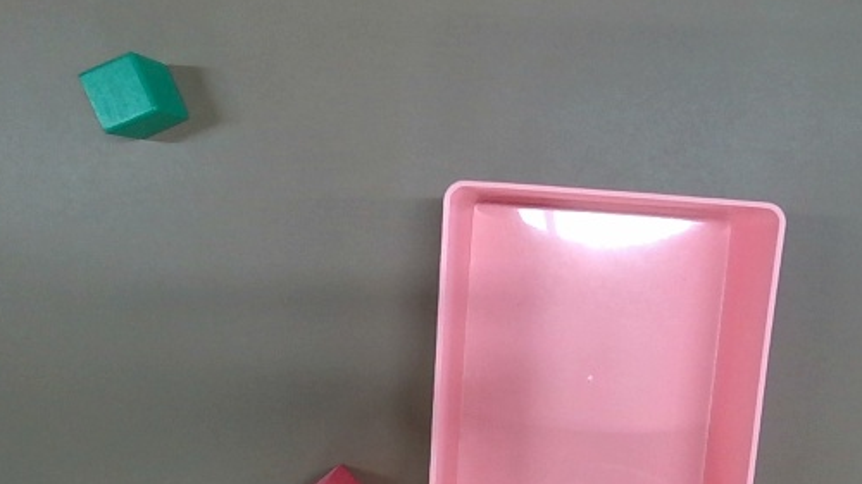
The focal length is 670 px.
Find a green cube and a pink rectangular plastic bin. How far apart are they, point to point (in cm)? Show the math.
Green cube: pixel (133, 95), depth: about 51.7 cm
Pink rectangular plastic bin: pixel (605, 316), depth: about 57.3 cm
Offset across the image: about 41.4 cm
Depth offset = 57.3 - 51.7 = 5.6 cm
Total distance = sqrt(offset across the image^2 + depth offset^2) = sqrt(41.4^2 + 5.6^2) = 41.8 cm
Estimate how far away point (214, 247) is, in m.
0.581
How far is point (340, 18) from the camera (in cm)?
55.1
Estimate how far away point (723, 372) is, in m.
0.553
